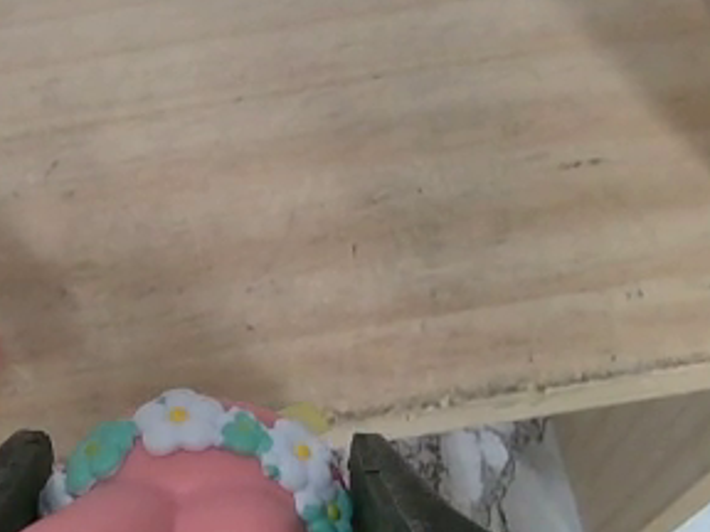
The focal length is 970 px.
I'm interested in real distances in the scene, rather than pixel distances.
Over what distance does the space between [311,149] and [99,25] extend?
0.214 feet

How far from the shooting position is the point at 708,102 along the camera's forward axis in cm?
22.8

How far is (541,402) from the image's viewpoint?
198 mm

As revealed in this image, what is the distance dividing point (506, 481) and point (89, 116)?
0.251 metres

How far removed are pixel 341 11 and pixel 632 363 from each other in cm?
10.9

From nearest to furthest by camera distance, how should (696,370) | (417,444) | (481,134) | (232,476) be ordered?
(232,476) → (696,370) → (481,134) → (417,444)

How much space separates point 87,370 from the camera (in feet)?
0.634

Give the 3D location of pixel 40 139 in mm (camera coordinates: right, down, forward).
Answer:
(-73, -30, 221)

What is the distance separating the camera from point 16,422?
187 millimetres

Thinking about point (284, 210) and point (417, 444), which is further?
point (417, 444)

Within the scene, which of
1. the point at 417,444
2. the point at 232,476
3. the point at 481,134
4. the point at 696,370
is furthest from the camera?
the point at 417,444

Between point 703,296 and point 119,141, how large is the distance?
130mm

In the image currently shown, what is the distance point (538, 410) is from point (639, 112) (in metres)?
0.073

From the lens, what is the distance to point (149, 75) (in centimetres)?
23.1

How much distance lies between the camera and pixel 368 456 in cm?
13.0

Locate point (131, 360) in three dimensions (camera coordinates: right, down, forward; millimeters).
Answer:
(-46, 19, 194)

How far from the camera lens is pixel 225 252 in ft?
0.681

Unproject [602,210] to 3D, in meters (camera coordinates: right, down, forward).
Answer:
(0.052, -0.011, 0.214)

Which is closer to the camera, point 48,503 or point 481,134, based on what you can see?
point 48,503

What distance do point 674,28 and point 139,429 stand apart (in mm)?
173

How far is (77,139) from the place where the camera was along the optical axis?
0.726 ft

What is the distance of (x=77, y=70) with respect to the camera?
0.231 m

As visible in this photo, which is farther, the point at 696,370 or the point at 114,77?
the point at 114,77
